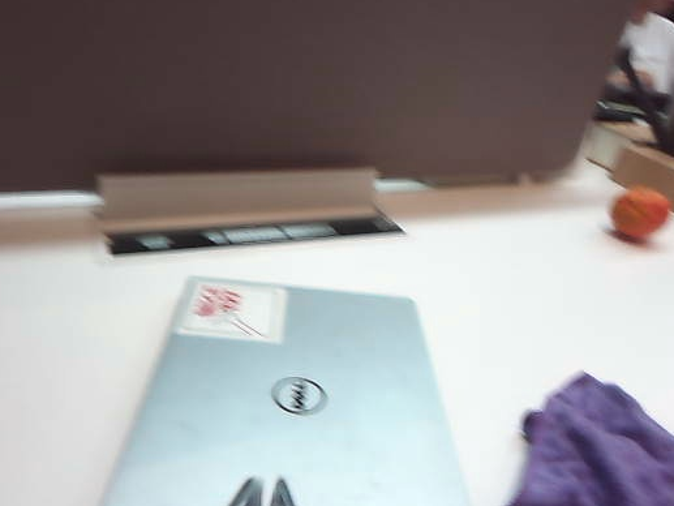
Depth check: which is nearer the camera, point column 630, row 464 or point column 566, row 52?
point column 630, row 464

Does the camera see point column 420, row 258 from a shorter distance than point column 492, row 189? Reply YES or NO.
YES

Depth check: is point column 103, row 325 in front of point column 549, row 497 from the camera's point of view? Reply YES or NO.
NO

what is distance of point column 101, row 493 to the camera
Give it in centimetres. Round it.
37

How distant is point column 420, row 258 from point column 492, row 189? Give it in centimetres. Round it.
34

Find the real distance, not the image one, between point column 630, row 464 and point column 566, row 52. Give it in centimetres. Round it.
69

